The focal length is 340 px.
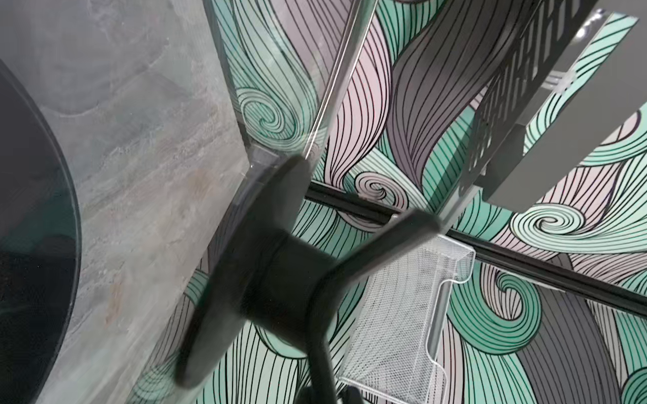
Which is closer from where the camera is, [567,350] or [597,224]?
[597,224]

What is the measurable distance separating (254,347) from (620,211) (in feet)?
1.957

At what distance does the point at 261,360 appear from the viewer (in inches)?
22.56

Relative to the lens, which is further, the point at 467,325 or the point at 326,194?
the point at 326,194

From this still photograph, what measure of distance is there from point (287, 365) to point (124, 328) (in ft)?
1.681

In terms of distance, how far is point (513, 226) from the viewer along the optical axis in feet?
1.938

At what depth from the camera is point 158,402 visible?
0.102 meters

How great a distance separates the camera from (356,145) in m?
0.575

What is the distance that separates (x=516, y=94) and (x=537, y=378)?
1.700ft

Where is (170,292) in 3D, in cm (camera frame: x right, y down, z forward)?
(-5.0, 2.8, 11.3)

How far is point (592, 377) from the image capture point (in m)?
0.567

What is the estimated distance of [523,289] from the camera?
63.2 centimetres

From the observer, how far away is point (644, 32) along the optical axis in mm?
173

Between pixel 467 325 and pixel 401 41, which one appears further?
pixel 467 325

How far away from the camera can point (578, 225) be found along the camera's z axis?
53.1cm

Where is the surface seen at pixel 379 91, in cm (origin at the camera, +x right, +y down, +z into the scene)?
(7.8, -14.3, 47.0)

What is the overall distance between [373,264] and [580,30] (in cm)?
18.5

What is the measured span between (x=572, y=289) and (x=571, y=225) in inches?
6.43

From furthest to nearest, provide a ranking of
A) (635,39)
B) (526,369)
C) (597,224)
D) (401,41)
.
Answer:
(526,369), (597,224), (401,41), (635,39)

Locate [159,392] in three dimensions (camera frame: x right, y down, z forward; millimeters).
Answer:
(-48, 52, 99)

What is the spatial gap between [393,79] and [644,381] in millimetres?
642

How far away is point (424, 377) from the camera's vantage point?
20.35 inches

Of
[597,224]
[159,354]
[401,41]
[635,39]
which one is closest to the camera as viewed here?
[159,354]
